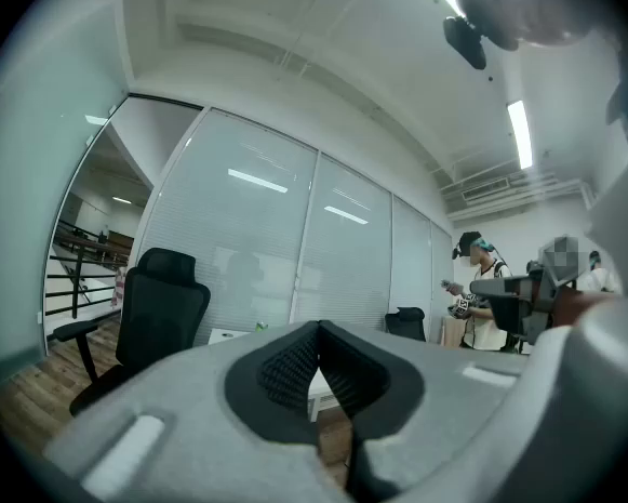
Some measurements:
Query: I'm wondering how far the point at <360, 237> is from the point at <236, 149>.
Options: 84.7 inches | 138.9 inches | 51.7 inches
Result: 51.7 inches
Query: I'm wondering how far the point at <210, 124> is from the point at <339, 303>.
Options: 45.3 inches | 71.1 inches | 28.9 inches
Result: 71.1 inches
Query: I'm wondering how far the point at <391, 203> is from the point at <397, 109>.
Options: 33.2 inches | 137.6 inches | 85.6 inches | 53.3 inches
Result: 53.3 inches
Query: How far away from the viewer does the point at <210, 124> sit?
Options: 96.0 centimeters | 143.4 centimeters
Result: 96.0 centimeters
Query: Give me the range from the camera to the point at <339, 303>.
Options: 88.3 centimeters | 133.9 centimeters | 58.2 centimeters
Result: 133.9 centimeters
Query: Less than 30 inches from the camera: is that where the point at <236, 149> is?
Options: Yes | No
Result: No
